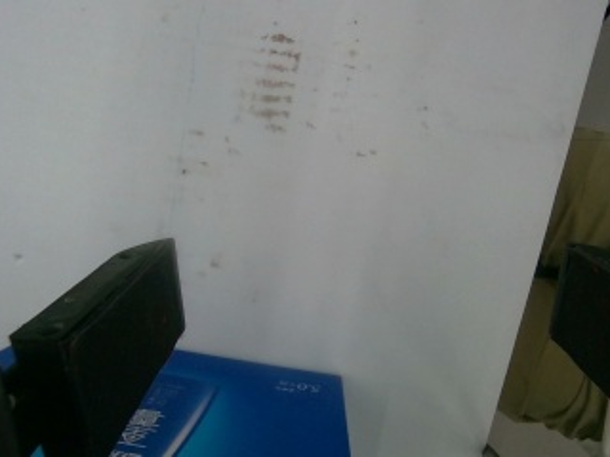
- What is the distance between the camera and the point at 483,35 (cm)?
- 31.5 centimeters.
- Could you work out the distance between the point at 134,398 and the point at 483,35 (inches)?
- 13.6 inches.
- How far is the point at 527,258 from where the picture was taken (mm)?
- 336 millimeters.
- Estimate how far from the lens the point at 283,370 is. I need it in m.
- 0.321 meters.
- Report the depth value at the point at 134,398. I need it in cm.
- 7.8 centimeters.
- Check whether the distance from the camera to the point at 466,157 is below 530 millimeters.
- Yes.
